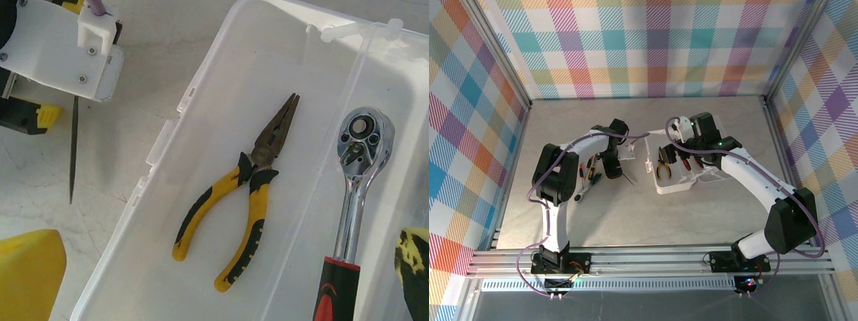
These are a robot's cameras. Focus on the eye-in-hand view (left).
The red-handled ratchet at pixel (354, 187) is located 10.9 cm from the end effector's fingertips.
